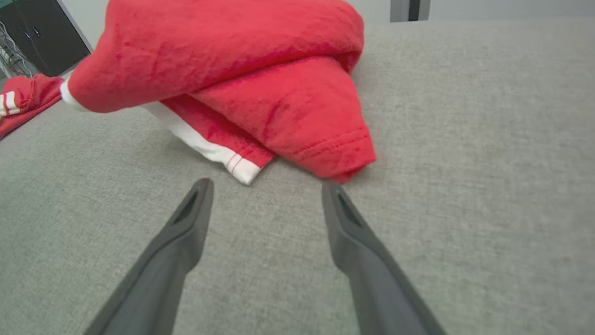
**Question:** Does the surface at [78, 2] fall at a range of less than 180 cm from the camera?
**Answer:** Yes.

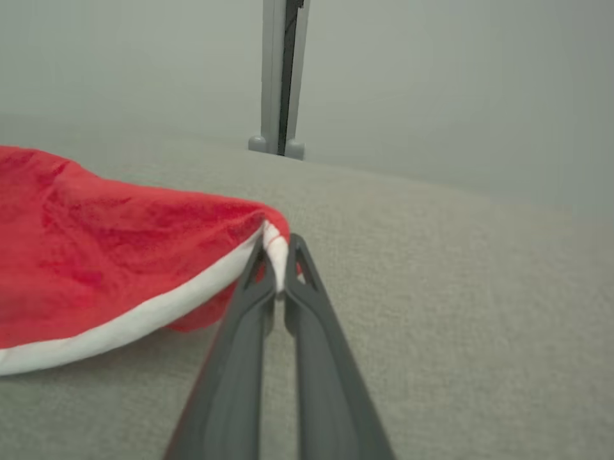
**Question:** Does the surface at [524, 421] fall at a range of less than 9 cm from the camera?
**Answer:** No.

